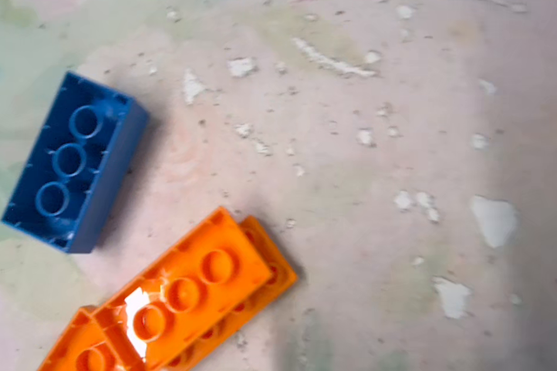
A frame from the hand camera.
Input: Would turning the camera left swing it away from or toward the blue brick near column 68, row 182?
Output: toward
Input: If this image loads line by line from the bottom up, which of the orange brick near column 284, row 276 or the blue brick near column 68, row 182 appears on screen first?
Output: the orange brick
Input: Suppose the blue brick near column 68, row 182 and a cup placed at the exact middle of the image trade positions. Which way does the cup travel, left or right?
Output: left
